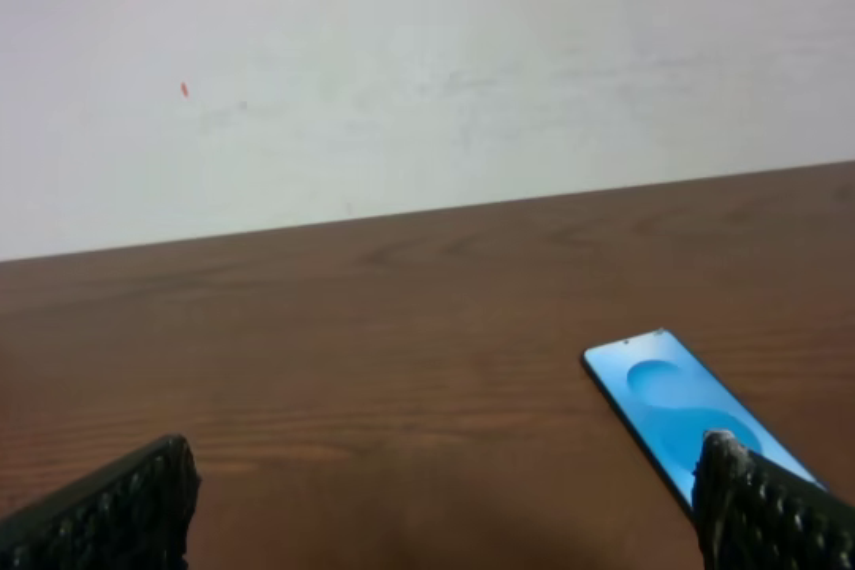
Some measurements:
the phone at [673, 402] left/right of gripper: right
